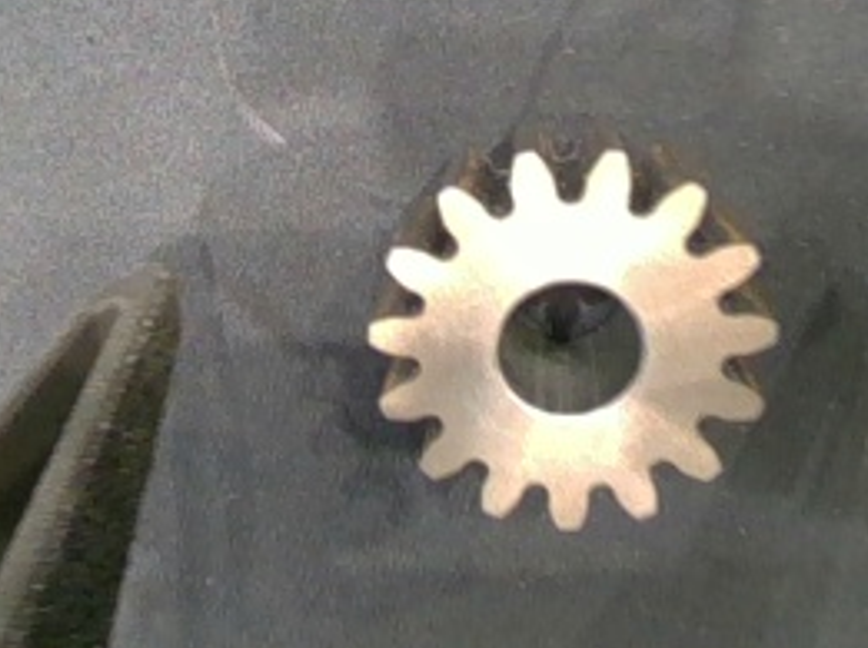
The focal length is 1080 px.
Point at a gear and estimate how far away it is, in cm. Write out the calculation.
Location: (567, 260)
Endpoints: (370, 340), (773, 340)
Apparent span = 773 − 370 = 403 px
Real span ≈ 4.2 cm
Distance = focal length × real span ÷ apparent span = 1080 × 4.2 ÷ 403 = 11.3 cm
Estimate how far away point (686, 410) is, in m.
0.114
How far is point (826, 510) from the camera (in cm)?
14.5
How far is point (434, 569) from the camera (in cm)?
15.3
